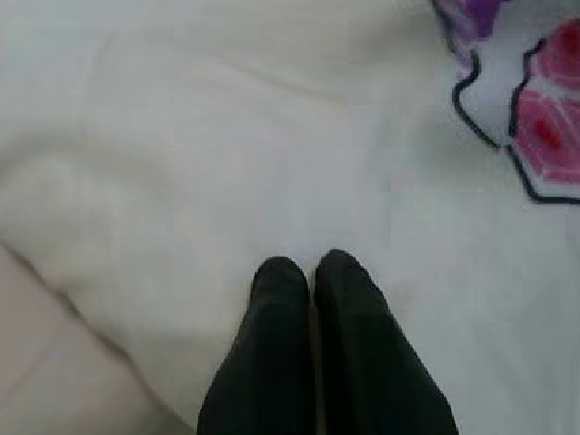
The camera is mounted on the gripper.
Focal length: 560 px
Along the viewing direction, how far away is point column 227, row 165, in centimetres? Around 12 cm
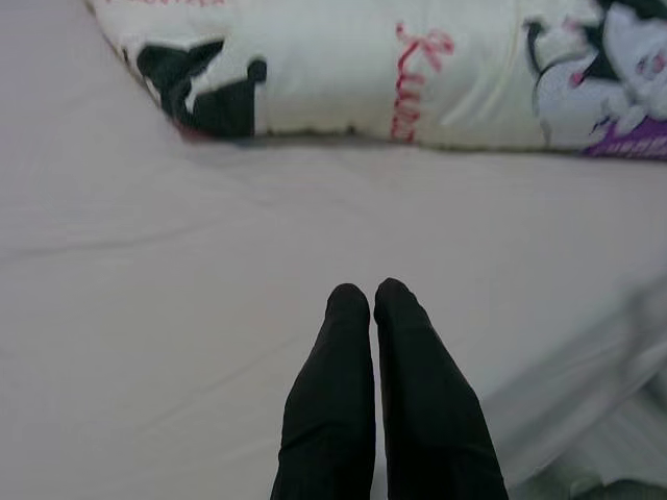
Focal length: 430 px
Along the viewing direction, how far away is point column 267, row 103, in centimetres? Around 34 cm
